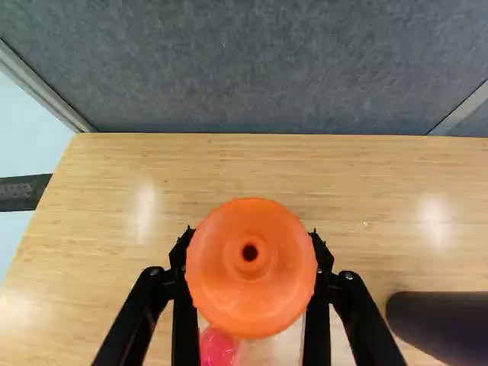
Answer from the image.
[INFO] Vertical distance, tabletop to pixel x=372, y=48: 160 mm
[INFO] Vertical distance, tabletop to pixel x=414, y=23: 195 mm
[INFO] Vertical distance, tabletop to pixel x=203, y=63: 141 mm
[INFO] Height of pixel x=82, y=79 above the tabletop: 123 mm
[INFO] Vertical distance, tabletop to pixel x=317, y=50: 157 mm
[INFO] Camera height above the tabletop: 330 mm
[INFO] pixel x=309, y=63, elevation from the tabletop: 137 mm
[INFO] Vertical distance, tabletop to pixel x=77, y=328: 0 mm
